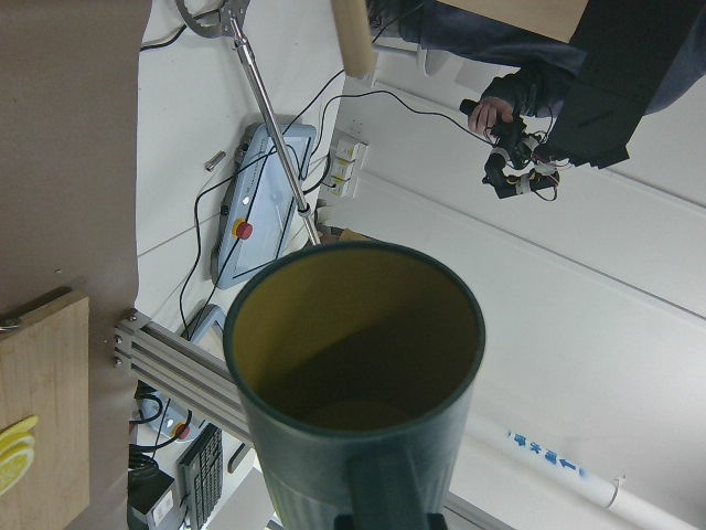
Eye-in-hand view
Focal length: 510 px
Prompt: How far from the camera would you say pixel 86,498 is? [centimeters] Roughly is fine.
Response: 62 cm

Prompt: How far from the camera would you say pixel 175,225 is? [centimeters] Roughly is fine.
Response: 75 cm

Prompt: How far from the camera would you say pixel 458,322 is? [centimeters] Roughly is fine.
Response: 17 cm

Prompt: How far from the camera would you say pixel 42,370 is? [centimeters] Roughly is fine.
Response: 45 cm

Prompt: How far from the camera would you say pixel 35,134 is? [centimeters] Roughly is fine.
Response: 36 cm

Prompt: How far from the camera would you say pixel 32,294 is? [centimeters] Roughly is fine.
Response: 43 cm

